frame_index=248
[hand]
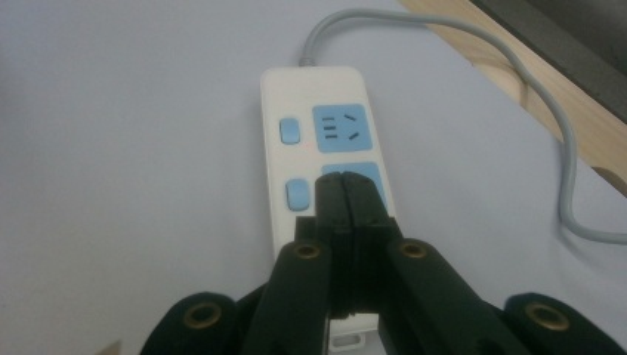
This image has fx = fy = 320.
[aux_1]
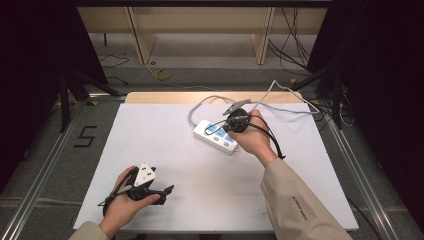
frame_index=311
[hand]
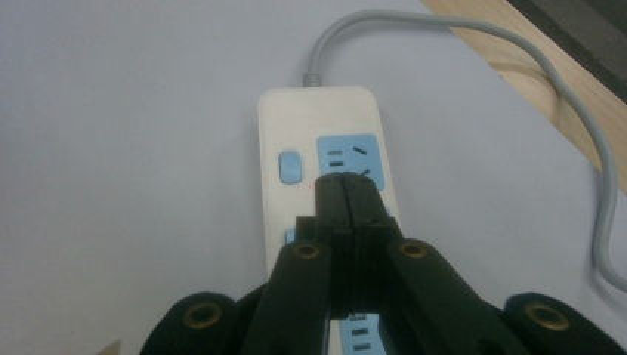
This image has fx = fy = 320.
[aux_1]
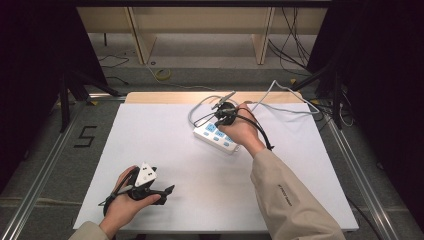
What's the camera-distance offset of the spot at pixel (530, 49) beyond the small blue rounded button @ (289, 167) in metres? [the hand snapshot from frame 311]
0.100
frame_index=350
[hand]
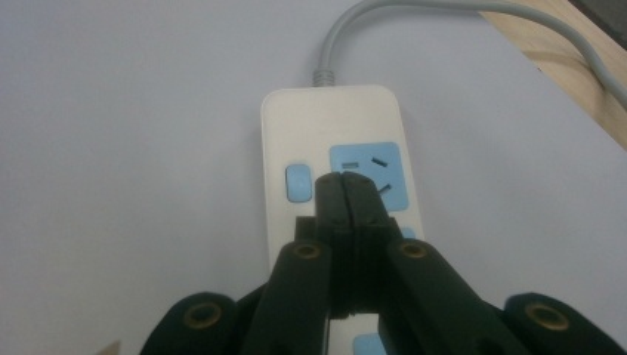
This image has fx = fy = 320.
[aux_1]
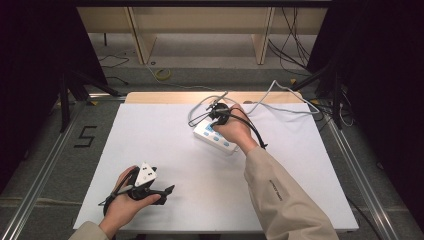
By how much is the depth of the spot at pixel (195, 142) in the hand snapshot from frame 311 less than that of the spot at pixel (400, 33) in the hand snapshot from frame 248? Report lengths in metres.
0.082
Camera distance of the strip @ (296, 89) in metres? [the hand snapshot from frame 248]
0.211
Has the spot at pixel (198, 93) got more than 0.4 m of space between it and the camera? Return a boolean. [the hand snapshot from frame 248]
false
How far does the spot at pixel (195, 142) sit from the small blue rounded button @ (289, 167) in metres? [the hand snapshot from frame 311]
0.071
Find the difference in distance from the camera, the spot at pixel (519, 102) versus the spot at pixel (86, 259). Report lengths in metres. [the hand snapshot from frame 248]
0.114
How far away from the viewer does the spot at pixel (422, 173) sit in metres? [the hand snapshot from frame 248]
0.232
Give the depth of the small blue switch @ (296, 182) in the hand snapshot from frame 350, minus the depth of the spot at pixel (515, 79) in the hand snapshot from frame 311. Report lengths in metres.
-0.121
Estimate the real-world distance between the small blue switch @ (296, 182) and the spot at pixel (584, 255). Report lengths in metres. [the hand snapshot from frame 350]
0.171
